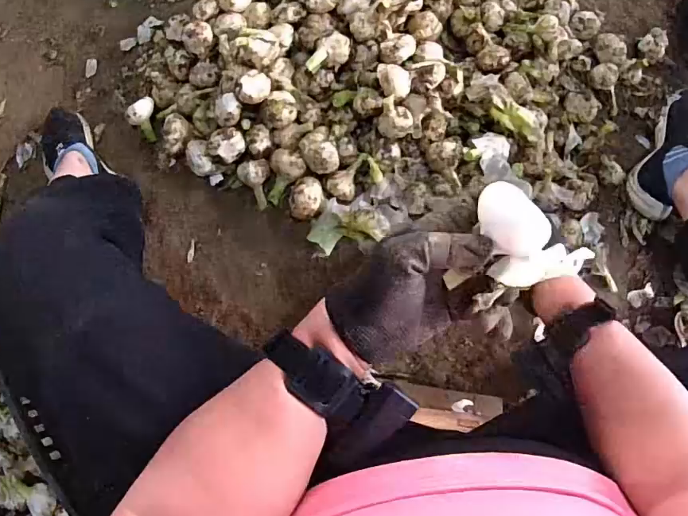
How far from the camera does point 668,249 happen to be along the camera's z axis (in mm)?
618

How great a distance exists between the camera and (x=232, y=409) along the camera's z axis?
297 millimetres

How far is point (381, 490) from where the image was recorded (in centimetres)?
26.5

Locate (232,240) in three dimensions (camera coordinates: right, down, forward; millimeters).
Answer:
(-156, -24, 669)

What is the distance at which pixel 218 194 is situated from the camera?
668mm

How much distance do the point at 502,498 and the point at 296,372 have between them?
0.495 ft

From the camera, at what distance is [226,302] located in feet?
2.187

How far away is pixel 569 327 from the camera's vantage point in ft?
1.198

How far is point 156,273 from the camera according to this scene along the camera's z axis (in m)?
0.664

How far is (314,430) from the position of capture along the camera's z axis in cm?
30.5

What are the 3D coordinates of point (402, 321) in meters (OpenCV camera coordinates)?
(0.037, 0.040, 0.308)

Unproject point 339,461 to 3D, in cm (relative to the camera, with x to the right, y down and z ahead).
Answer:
(-0.8, 14.1, 32.2)

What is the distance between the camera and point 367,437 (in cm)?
32.2

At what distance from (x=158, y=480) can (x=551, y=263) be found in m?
0.286

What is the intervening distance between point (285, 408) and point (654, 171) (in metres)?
0.625
